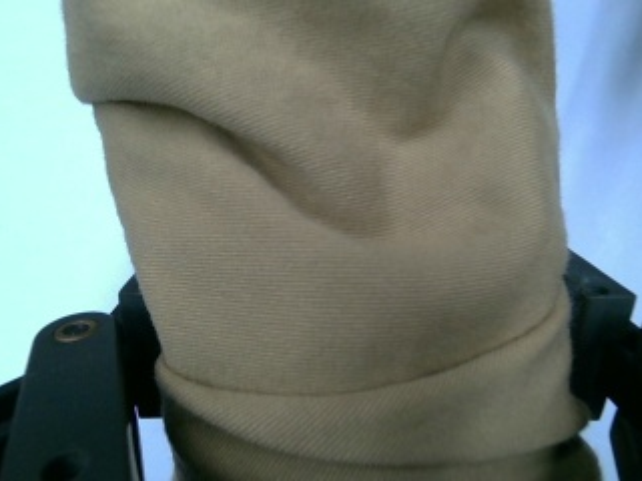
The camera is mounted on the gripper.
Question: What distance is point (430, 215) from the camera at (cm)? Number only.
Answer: 6.3

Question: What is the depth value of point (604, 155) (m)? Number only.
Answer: 0.219

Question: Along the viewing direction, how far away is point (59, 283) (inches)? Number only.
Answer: 8.8

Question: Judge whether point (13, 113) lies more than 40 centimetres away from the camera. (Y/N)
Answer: N

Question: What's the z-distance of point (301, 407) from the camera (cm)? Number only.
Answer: 6.1

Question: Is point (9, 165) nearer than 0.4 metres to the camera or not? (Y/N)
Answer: Y

